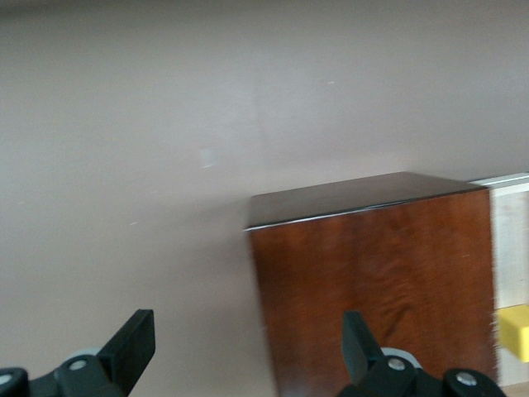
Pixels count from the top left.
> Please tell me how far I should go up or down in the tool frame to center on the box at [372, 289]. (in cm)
Down 4.4 centimetres
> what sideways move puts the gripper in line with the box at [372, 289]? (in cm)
Right 12.0 centimetres
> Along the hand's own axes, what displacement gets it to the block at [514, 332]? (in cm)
Right 33.0 centimetres, down 12.7 centimetres and forward 23.8 centimetres
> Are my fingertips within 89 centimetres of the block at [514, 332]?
Yes
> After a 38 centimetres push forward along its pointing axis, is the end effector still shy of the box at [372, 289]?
No
